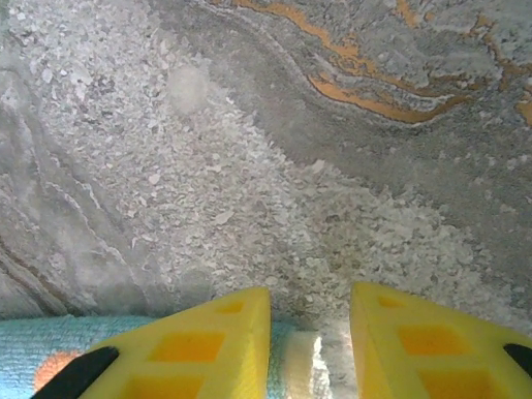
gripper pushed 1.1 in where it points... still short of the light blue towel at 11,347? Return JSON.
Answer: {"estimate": false}
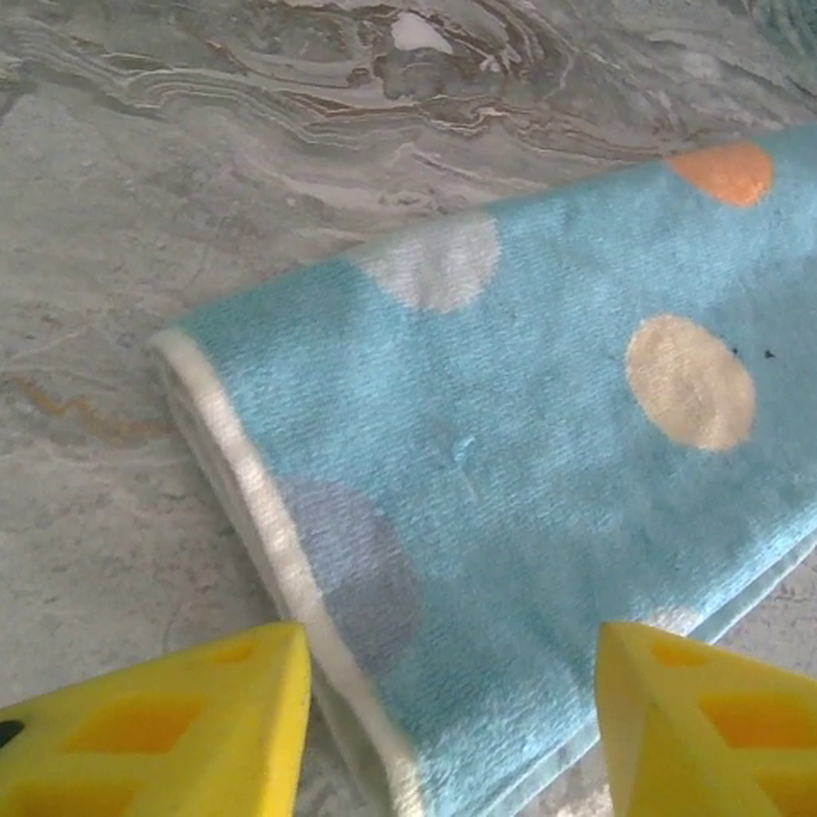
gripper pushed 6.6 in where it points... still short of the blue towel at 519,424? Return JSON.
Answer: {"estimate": false}
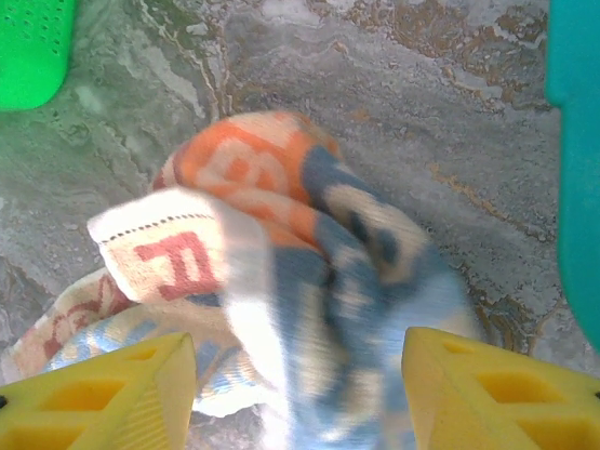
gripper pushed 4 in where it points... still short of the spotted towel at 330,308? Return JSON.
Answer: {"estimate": false}
